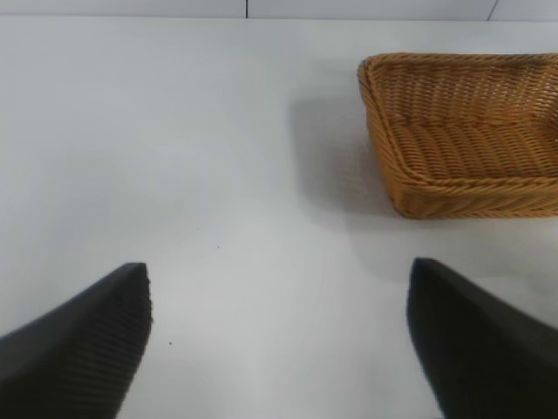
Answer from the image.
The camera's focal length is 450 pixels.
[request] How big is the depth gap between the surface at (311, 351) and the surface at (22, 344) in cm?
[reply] 29.2
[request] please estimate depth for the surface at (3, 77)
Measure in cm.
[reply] 54.9
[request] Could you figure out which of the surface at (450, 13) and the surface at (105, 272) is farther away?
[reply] surface at (450, 13)
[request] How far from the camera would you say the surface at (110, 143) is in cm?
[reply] 49.6
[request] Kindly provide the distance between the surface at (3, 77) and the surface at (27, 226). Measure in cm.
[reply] 23.6
